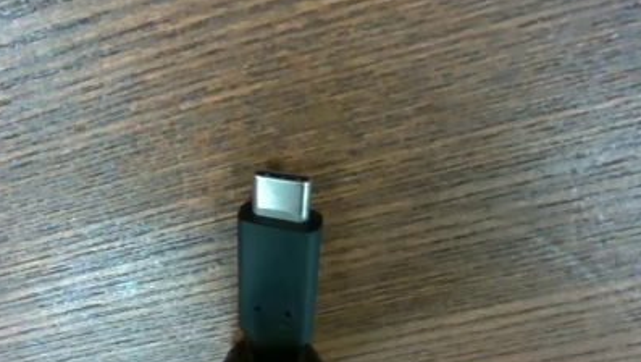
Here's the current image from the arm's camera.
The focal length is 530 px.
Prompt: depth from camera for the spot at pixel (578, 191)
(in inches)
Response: 3.2 inches.

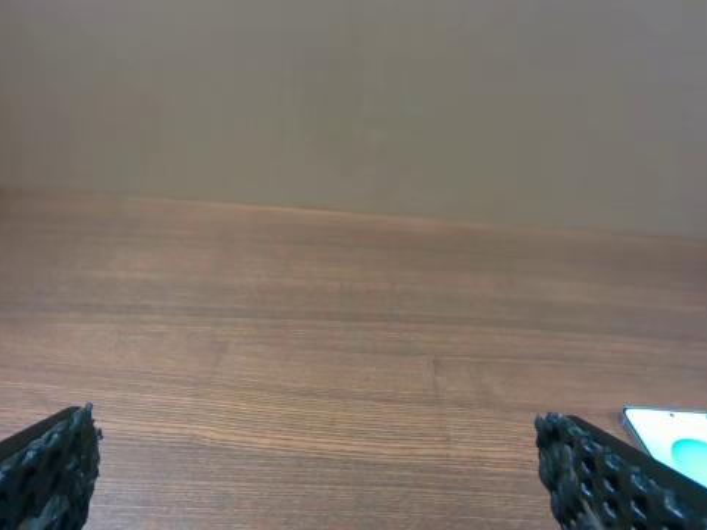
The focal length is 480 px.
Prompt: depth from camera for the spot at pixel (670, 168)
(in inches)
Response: 24.1 inches.

